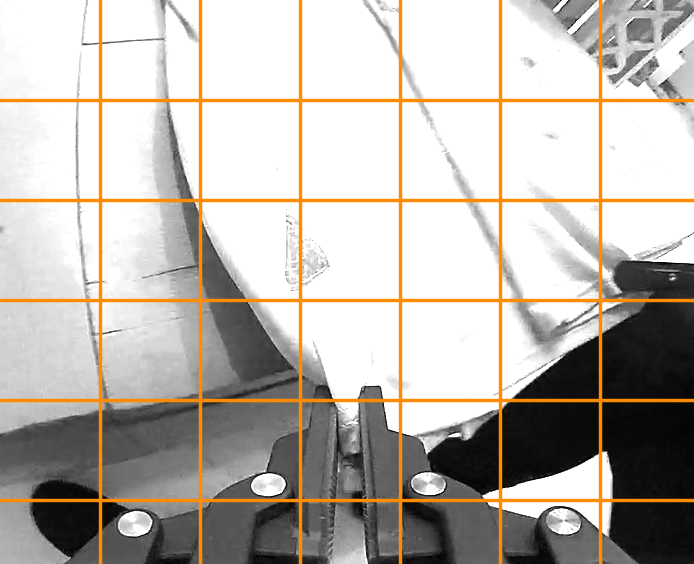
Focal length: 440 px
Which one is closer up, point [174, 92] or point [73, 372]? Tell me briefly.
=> Point [73, 372], it seems.
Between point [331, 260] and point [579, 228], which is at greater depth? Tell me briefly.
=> Point [579, 228], by depth.
